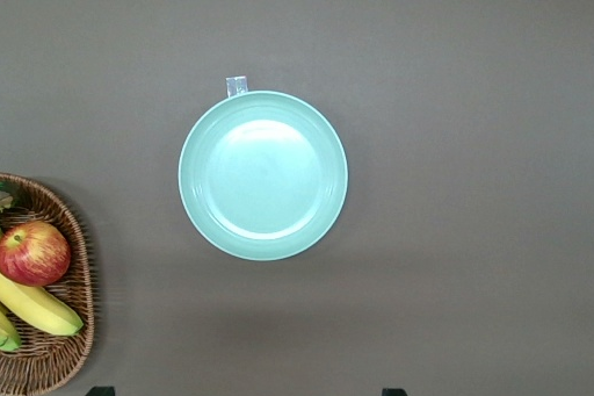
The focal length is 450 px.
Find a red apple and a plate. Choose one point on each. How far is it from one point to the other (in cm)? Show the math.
Red apple: at (34, 252), depth ≈ 49.6 cm
Plate: at (263, 164), depth ≈ 54.2 cm
Gap across the image ≈ 27.4 cm
Depth gap = 54.2 - 49.6 = 4.6 cm
Distance = √(gap across the image² + depth gap²) = √(27.4² + 4.6²) = 27.8 cm
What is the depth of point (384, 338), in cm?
57.4
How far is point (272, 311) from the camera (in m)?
0.572
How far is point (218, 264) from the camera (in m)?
0.565
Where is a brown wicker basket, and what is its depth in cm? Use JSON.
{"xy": [46, 361], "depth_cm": 57.1}
